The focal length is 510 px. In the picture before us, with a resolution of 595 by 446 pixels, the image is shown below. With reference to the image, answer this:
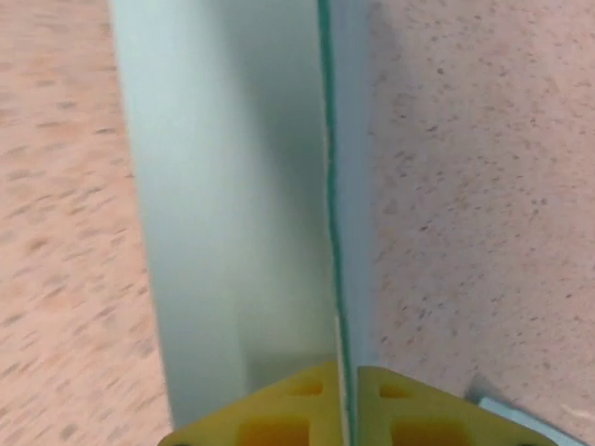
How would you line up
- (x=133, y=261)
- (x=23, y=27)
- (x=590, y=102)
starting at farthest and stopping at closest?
(x=590, y=102) > (x=133, y=261) > (x=23, y=27)

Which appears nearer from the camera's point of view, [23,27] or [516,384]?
[23,27]

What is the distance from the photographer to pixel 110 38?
0.172 metres

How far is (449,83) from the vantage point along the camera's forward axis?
0.791ft

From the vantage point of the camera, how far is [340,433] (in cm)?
6.7

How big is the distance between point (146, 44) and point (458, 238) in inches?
6.93

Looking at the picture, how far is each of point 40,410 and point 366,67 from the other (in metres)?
0.180

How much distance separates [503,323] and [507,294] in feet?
0.059

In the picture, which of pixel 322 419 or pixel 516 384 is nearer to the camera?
pixel 322 419

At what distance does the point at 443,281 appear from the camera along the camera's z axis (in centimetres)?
26.0

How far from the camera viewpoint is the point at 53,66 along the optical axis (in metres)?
0.167

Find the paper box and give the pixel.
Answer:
[220, 145]

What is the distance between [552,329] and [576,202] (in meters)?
0.082

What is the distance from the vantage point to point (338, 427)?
6.9 centimetres

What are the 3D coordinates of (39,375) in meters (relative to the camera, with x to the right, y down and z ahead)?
(-0.086, 0.051, 0.180)

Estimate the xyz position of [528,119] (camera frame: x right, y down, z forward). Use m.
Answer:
(0.129, -0.058, 0.271)

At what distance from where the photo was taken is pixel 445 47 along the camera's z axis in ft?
0.775

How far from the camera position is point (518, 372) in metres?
0.302
